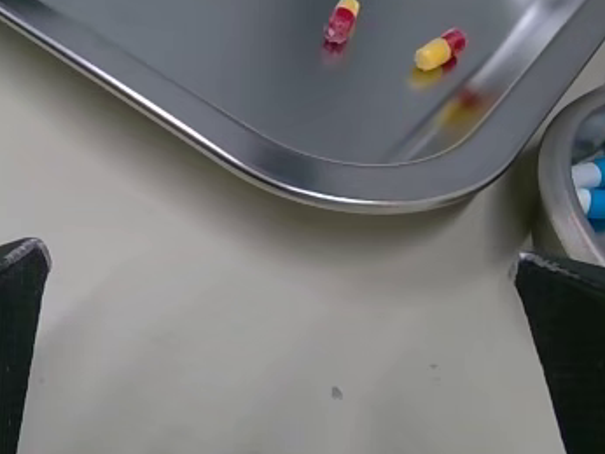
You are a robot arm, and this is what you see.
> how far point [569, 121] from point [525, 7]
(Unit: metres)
0.097 metres
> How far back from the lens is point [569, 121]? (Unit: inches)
7.0 inches
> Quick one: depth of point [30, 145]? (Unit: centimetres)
17.1 centimetres
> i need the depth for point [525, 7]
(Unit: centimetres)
25.7 centimetres
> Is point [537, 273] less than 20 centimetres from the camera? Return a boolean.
true
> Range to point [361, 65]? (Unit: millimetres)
219 millimetres
